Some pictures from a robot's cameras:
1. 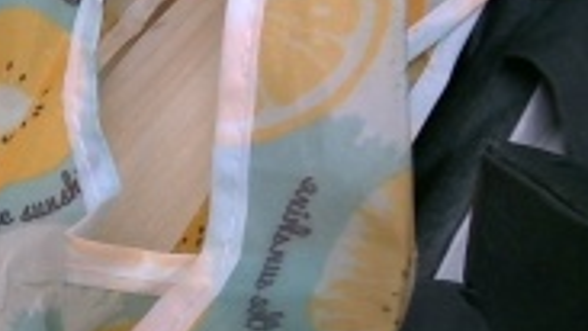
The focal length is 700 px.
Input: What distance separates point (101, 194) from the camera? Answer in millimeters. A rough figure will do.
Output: Approximately 160 mm
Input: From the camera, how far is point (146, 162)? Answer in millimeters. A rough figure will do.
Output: Approximately 173 mm
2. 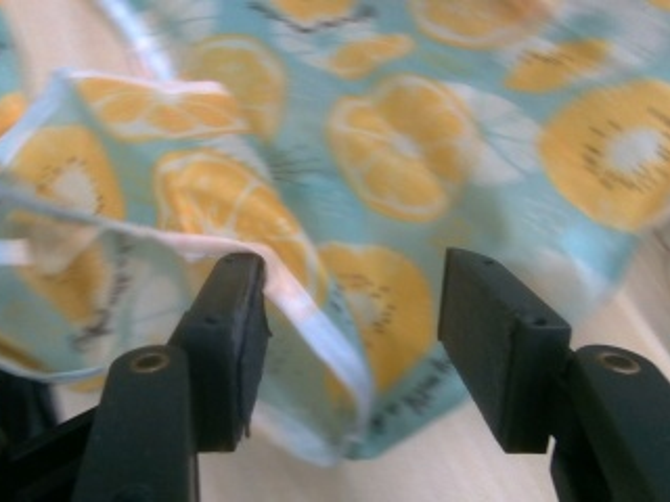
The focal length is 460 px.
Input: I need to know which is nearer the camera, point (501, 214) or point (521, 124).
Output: Point (501, 214)
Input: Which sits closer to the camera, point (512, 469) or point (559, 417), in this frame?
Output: Point (559, 417)
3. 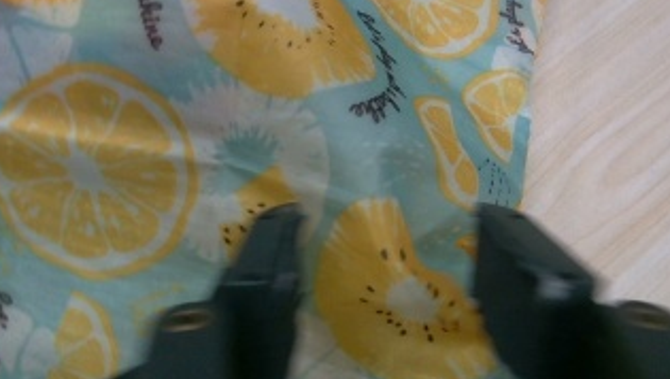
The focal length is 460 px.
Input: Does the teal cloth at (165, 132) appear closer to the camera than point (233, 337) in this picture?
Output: No
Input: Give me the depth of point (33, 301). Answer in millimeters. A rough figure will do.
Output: Approximately 122 mm
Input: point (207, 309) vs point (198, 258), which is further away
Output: Point (198, 258)
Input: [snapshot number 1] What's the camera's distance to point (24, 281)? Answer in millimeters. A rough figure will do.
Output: Approximately 146 mm
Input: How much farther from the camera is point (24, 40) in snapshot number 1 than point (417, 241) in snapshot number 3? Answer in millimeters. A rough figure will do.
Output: 37 mm
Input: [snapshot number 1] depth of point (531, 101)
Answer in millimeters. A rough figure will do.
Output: Approximately 262 mm
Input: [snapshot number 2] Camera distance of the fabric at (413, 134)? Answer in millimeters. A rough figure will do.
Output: Approximately 147 mm
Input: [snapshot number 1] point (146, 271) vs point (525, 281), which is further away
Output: Point (146, 271)
